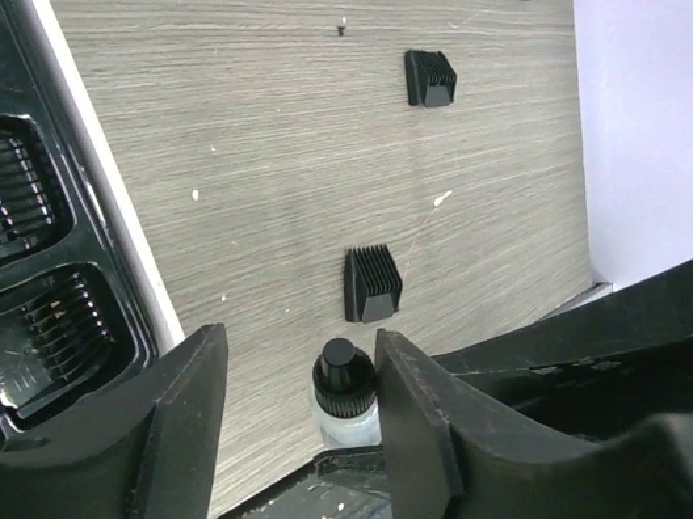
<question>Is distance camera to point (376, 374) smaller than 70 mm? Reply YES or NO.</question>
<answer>NO</answer>
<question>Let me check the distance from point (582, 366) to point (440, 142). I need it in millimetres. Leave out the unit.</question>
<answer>339</answer>
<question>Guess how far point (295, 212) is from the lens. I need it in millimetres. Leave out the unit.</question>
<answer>368</answer>
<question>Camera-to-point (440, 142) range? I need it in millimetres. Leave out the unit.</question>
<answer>479</answer>
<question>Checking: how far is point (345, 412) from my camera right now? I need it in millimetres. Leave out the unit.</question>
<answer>143</answer>
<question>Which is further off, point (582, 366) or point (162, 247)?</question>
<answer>point (162, 247)</answer>
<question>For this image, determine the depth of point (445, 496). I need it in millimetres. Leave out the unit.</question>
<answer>76</answer>
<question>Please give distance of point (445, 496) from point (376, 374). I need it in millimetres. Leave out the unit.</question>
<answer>71</answer>
